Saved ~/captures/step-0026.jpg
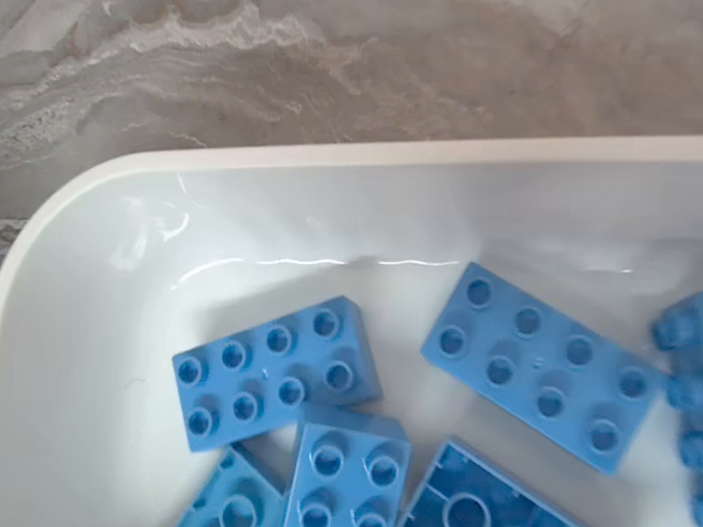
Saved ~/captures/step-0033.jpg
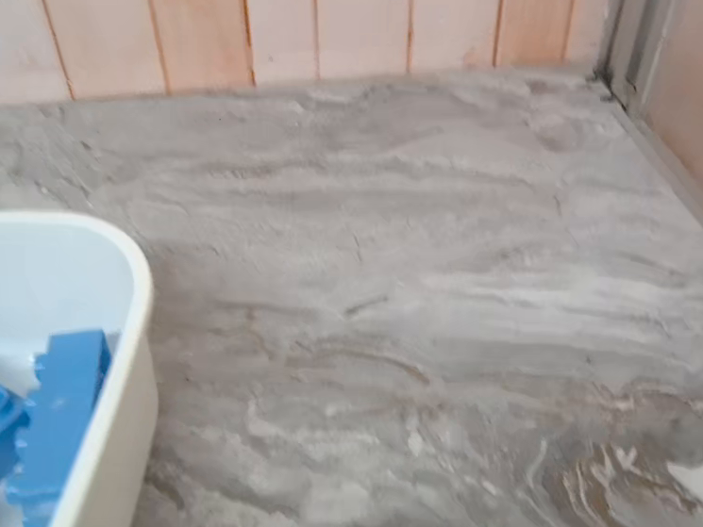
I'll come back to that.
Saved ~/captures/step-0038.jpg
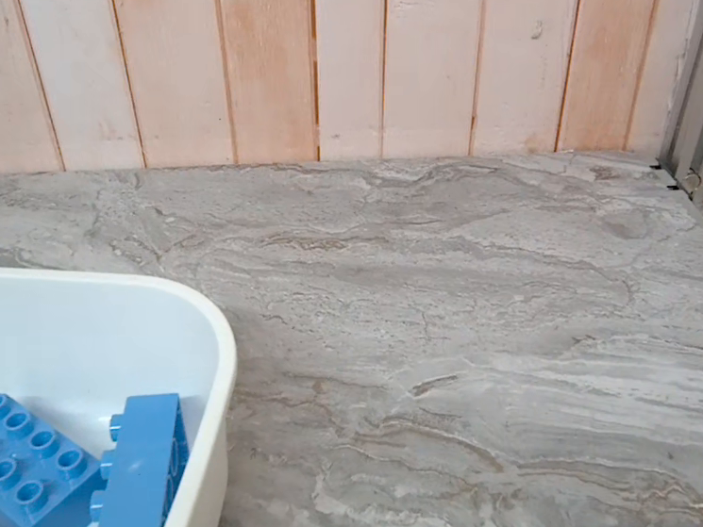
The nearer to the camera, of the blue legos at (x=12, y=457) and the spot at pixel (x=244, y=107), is the blue legos at (x=12, y=457).
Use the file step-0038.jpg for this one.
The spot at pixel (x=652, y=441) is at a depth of 257 millimetres.
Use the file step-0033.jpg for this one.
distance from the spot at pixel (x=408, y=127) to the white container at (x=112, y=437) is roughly 283 millimetres
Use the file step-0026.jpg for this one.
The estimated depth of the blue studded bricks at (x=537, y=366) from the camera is 186 millimetres.
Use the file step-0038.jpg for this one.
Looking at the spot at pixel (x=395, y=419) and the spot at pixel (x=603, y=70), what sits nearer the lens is the spot at pixel (x=395, y=419).
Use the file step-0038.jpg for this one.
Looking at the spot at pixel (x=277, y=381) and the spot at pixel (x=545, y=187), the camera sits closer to the spot at pixel (x=277, y=381).
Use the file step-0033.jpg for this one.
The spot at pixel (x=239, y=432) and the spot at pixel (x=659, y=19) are 400 millimetres apart.
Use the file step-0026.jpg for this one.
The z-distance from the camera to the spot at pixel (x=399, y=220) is 193 millimetres.
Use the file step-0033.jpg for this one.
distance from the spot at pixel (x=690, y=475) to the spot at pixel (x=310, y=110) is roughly 298 millimetres
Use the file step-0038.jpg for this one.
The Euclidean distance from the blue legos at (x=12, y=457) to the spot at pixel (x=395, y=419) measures 147 millimetres.
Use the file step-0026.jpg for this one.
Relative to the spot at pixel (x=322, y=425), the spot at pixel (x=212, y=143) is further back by 66 millimetres.
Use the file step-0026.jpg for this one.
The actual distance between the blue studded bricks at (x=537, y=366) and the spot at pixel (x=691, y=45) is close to 117 millimetres.
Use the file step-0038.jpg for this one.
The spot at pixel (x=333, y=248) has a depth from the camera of 372 millimetres.
